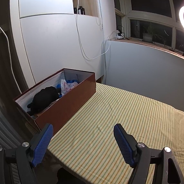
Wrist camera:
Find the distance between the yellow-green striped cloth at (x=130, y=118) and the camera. Roughly 12.7 in
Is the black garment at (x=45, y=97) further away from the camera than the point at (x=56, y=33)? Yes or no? No
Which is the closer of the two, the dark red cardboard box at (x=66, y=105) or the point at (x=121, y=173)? The point at (x=121, y=173)
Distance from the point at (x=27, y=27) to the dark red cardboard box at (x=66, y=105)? Roughly 13.3 in
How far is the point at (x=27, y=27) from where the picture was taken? Roughly 10.3 in
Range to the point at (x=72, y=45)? Roughly 19.2 in
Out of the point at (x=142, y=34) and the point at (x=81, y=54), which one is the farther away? The point at (x=142, y=34)
